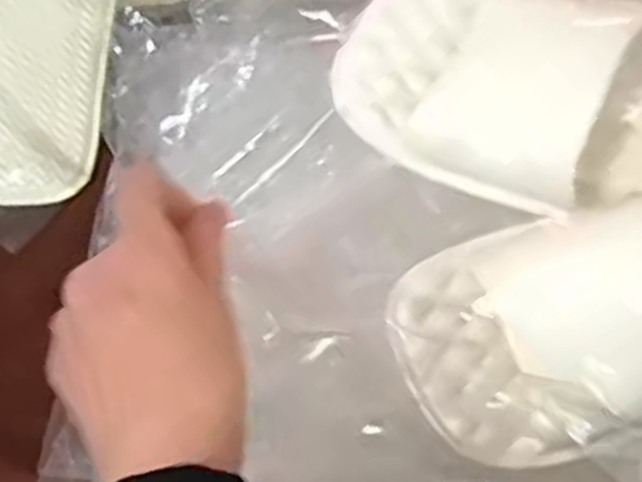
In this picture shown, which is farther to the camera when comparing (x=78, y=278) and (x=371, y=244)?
(x=371, y=244)

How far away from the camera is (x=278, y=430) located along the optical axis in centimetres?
35.8

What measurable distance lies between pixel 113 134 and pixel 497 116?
0.226 metres

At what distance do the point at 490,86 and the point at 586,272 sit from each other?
0.288 ft

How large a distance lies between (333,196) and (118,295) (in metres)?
0.192

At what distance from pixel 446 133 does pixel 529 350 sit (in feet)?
0.320

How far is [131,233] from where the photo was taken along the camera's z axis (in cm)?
33.4

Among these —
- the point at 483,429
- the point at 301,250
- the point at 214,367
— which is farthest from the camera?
the point at 301,250

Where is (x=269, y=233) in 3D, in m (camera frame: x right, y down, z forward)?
(-0.027, -0.004, 0.477)

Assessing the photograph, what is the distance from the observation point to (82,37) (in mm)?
558

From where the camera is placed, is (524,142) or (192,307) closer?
(192,307)

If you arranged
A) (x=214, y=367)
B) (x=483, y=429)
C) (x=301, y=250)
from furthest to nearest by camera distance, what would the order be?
(x=301, y=250), (x=483, y=429), (x=214, y=367)

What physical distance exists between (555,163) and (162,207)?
6.23 inches

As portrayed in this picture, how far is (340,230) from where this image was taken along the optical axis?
48.7 centimetres

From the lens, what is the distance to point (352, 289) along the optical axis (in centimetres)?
48.0

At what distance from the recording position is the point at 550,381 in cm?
35.3

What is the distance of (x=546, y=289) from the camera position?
0.352 metres

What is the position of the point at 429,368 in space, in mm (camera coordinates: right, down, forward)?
(45, 52, 371)

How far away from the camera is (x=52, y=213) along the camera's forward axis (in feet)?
1.748

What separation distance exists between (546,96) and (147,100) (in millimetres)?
235

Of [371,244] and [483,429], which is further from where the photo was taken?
[371,244]

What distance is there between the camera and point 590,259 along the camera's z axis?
346mm

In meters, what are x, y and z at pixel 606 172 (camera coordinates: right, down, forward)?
(0.125, -0.030, 0.398)
